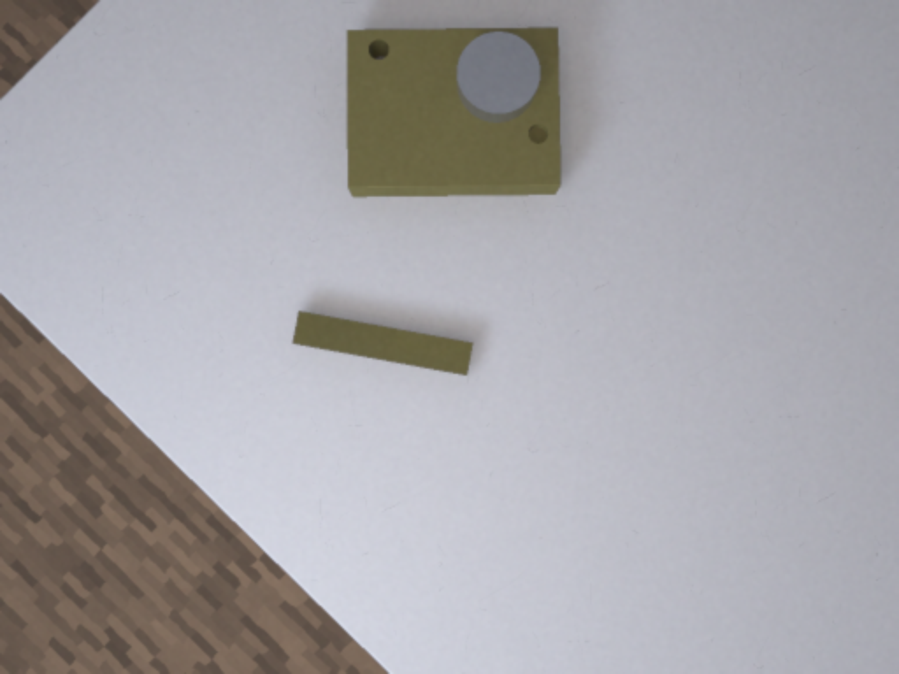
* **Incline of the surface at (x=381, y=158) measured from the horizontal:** 0°
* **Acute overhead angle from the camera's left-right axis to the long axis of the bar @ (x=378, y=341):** 10°
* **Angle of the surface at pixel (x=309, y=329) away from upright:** 90°
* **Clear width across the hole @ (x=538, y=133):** 10 millimeters
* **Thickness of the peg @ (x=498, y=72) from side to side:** 42 millimeters
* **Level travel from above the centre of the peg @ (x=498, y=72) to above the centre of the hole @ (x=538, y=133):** 35 millimeters
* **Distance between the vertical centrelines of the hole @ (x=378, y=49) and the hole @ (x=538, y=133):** 95 millimeters
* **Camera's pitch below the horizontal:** 88°
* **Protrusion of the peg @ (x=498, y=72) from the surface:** 14 millimeters
